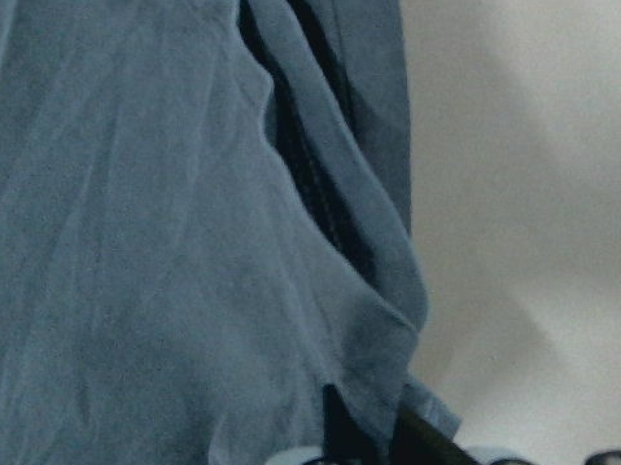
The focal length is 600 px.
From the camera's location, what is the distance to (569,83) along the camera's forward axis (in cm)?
18.4

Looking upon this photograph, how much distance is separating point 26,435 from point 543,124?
21.8 cm

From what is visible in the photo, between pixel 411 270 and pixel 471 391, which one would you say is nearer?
pixel 411 270

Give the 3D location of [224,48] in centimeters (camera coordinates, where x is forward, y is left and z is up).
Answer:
(19.5, 2.8, 6.0)

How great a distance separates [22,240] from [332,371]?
0.461ft

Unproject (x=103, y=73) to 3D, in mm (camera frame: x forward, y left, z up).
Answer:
(214, 74, 57)

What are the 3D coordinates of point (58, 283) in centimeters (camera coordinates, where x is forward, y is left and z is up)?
(22.7, 9.4, -1.9)

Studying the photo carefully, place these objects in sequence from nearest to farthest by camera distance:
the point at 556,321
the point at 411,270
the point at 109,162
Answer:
1. the point at 411,270
2. the point at 556,321
3. the point at 109,162

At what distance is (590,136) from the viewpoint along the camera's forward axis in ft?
0.600

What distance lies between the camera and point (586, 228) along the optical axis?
184 mm

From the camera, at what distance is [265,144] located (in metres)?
0.189

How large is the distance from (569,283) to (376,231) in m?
0.067

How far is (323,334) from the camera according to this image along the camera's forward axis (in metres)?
0.161

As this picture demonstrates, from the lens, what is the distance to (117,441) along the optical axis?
22.2 centimetres

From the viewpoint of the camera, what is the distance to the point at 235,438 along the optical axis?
205 millimetres

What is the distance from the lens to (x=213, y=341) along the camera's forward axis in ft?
0.684

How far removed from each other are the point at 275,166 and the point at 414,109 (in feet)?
0.172

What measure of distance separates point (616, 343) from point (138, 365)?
0.523 ft

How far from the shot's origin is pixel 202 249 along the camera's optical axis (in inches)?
8.23

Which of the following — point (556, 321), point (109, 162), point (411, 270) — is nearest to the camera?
point (411, 270)

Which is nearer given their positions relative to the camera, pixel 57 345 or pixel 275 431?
pixel 275 431

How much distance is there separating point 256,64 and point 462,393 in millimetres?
124

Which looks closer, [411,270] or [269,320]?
[411,270]
